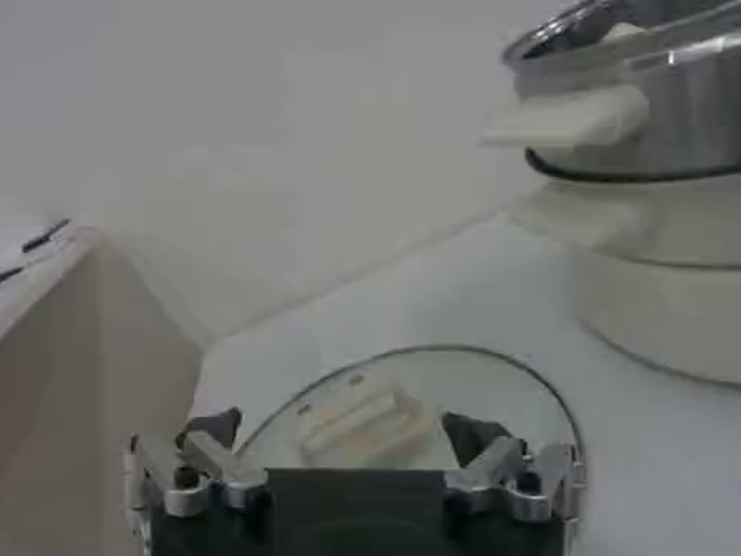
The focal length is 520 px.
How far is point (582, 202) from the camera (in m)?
0.315
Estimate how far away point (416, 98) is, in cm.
62.0
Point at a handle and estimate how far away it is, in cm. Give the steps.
Location: (590, 117)
Edges: (487, 133), (648, 110)
Span in pixels = √((648 - 487)² + (133 - 110)²) = 163 px
True span ≈ 8.4 cm
Distance = focal length · true span / span in pixels = 520 · 8.4 / 163 = 26.8 cm
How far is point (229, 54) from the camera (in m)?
0.579
